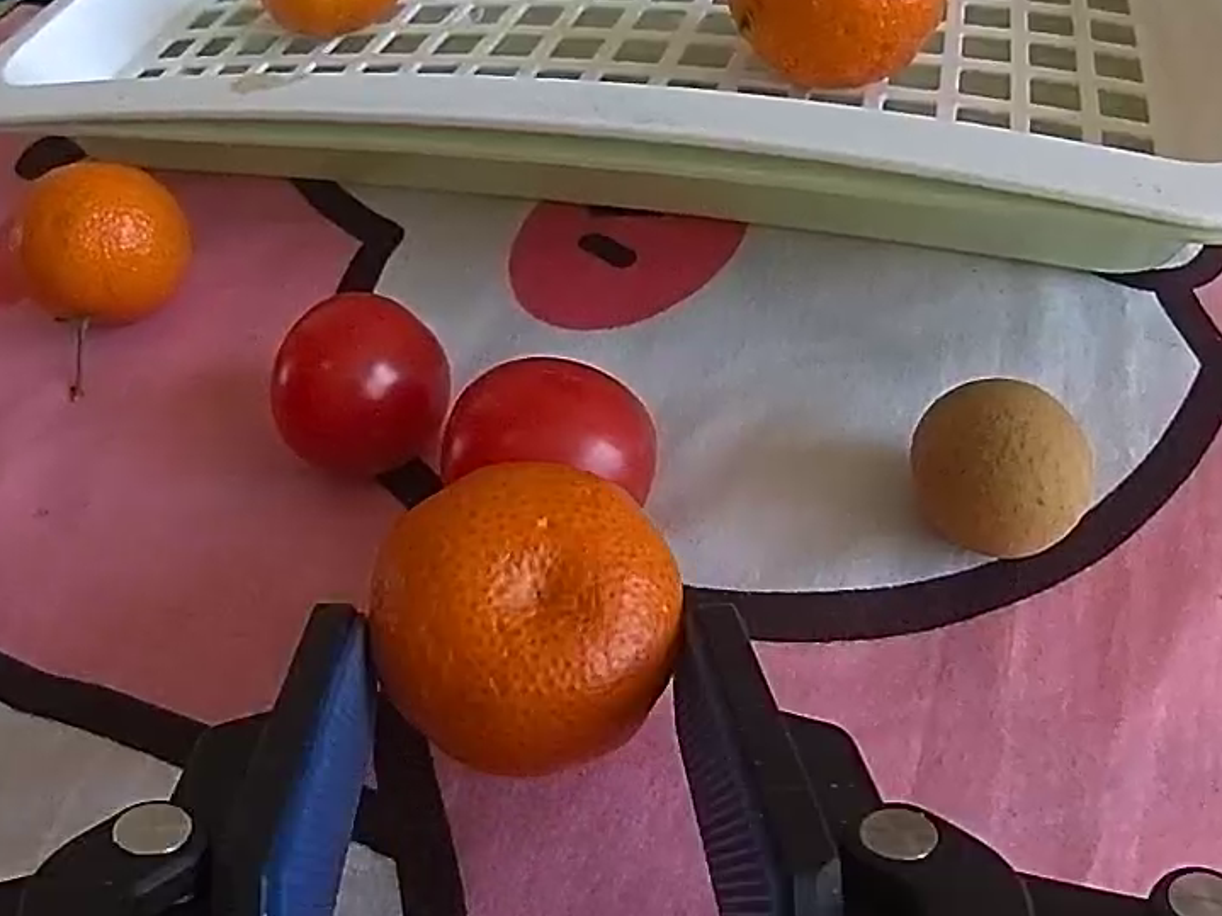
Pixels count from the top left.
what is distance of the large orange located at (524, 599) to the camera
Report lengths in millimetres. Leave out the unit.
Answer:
112
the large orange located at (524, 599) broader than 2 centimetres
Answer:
yep
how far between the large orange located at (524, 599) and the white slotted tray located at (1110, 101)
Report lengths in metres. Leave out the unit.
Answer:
0.168
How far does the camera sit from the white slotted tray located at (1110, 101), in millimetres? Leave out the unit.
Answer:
190
